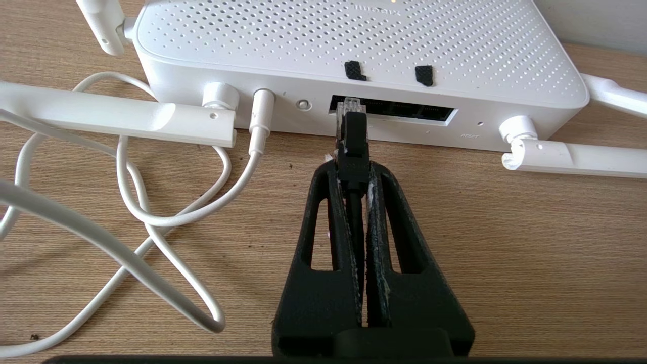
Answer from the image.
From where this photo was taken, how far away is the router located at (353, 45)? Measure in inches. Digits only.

5.5

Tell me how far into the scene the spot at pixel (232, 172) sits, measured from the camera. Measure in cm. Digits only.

13.9

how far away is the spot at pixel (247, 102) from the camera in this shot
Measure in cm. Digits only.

13.7

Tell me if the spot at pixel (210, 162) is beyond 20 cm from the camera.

No.

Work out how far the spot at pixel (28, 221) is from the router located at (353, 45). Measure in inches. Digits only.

5.5

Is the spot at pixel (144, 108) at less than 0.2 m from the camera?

Yes.

